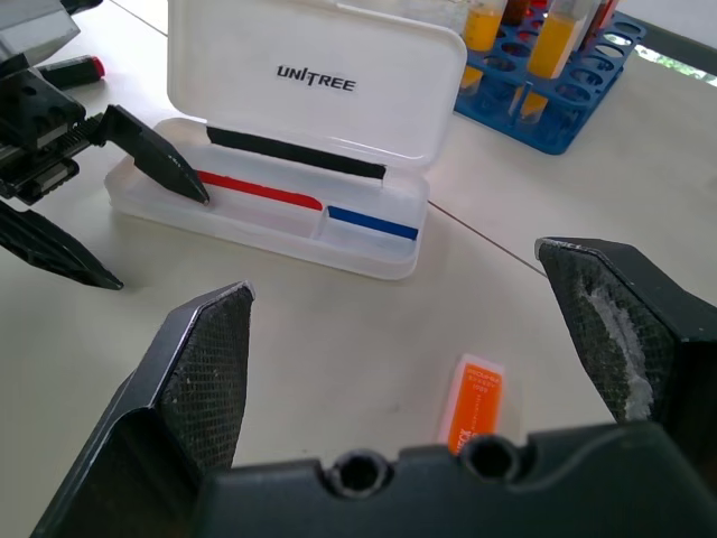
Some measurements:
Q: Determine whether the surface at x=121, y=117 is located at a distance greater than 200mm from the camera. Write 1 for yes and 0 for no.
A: 1
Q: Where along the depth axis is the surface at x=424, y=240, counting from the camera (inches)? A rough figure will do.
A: 12
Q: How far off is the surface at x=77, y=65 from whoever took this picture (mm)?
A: 356
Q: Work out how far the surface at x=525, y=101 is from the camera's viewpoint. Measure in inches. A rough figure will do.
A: 15
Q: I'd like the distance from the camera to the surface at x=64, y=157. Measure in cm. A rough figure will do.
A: 23
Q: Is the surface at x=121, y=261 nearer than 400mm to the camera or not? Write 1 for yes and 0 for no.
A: 1
